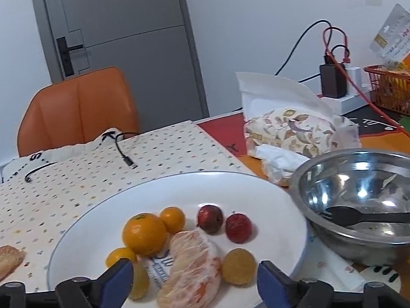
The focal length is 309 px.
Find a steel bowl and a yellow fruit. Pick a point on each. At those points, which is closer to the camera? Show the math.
Steel bowl: at (376, 183), depth ≈ 25.1 cm
Yellow fruit: at (240, 267), depth ≈ 20.7 cm
Comparison: 20.7 < 25.1
Closer: yellow fruit
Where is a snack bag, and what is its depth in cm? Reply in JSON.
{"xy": [288, 134], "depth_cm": 35.6}
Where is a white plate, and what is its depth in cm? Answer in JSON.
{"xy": [276, 216], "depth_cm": 24.6}
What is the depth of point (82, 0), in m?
1.431
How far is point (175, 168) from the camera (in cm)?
44.5
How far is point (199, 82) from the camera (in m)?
1.863
